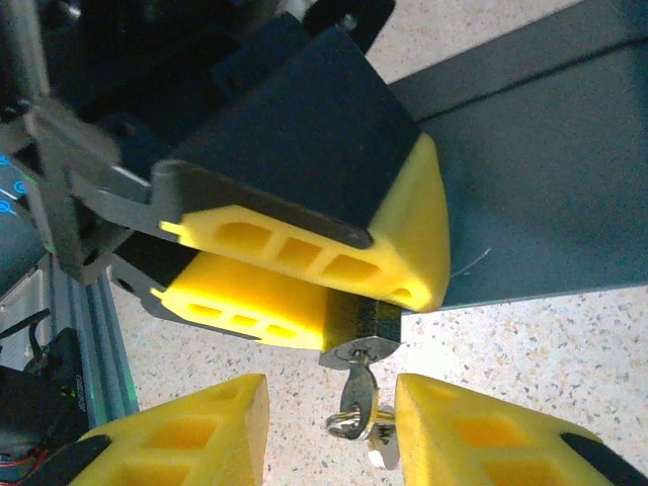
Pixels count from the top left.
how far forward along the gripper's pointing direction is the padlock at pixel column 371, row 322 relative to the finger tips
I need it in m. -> About 0.009 m.
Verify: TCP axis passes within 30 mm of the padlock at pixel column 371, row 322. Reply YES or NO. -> YES.
